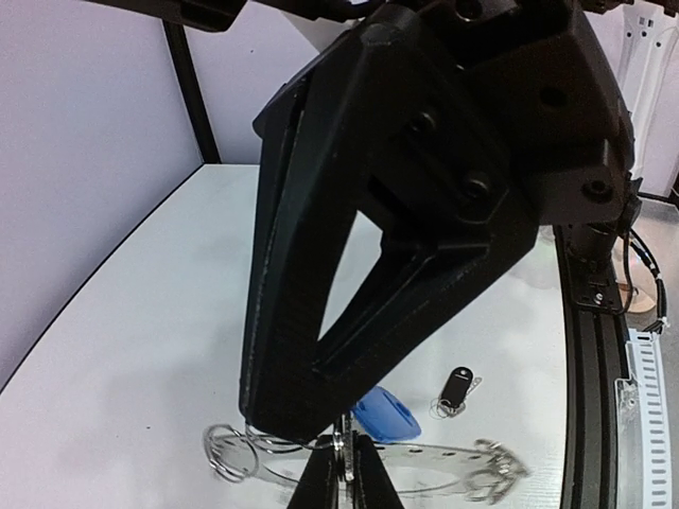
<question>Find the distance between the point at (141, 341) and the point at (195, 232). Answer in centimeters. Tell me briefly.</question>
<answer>approx 22.3 centimetres</answer>
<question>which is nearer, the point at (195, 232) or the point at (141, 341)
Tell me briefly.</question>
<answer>I'd say the point at (141, 341).</answer>
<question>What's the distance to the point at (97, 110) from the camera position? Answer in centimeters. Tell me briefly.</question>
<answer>Approximately 51.6 centimetres.</answer>
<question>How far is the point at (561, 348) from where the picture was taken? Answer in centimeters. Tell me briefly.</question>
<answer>33.1 centimetres or so.</answer>
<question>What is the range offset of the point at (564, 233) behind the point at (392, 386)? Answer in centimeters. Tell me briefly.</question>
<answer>The point at (564, 233) is 10.9 centimetres farther back.</answer>
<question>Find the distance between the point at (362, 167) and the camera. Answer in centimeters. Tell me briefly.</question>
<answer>Its depth is about 6.1 centimetres.</answer>
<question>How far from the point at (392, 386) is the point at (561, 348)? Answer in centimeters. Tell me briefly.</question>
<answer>I get 19.2 centimetres.</answer>
